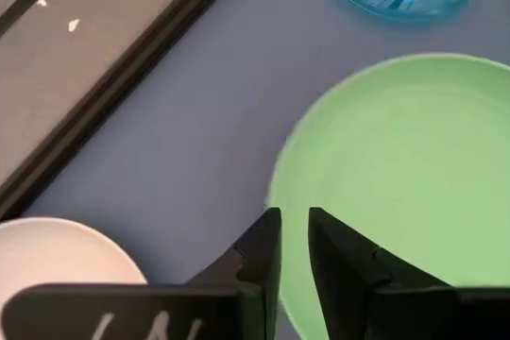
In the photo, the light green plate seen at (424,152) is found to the right of the gripper.
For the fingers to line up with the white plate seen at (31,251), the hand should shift 20 cm left.
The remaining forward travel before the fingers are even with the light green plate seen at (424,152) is 15 cm.
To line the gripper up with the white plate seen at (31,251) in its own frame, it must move 9 cm down.
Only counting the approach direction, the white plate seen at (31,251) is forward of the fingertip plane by 11 cm.
